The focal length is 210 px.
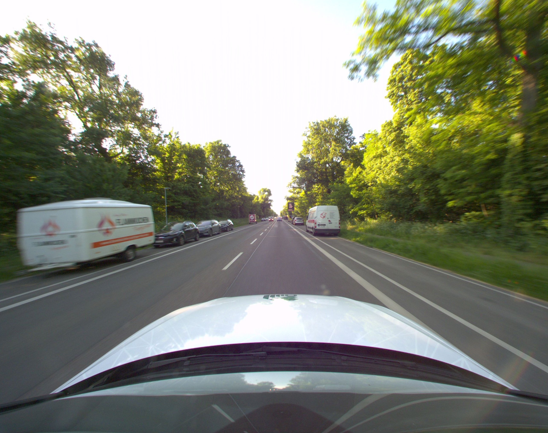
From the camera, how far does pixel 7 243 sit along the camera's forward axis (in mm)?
10193

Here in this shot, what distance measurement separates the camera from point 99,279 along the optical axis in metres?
5.81

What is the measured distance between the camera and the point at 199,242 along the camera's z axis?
578 inches

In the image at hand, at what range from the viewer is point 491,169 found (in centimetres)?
1065

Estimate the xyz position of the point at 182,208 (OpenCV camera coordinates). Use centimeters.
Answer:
(-1575, -129, 3589)

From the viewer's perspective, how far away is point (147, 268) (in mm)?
6921

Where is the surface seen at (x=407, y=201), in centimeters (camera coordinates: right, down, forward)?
(1035, -117, 1593)

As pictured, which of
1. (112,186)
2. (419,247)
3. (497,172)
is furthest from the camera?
(112,186)

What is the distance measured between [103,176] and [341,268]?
18.1m

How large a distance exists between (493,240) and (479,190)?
2.70 m

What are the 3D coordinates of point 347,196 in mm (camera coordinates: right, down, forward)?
(11578, -3102, 32459)

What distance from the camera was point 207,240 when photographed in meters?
15.6

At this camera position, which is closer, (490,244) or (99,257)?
(99,257)

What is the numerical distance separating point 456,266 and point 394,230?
35.0 feet

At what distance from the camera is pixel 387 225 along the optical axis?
17533 millimetres

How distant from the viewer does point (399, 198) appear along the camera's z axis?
16.7 metres

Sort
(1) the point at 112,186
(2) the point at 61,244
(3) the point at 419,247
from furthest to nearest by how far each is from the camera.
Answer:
1. (1) the point at 112,186
2. (3) the point at 419,247
3. (2) the point at 61,244

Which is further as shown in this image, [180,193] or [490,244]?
[180,193]

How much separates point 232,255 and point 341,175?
4383cm

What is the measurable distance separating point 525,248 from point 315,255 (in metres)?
7.92

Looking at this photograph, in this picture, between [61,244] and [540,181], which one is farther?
[540,181]

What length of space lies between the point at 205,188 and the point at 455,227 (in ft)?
122

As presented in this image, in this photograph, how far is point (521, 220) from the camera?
878 centimetres
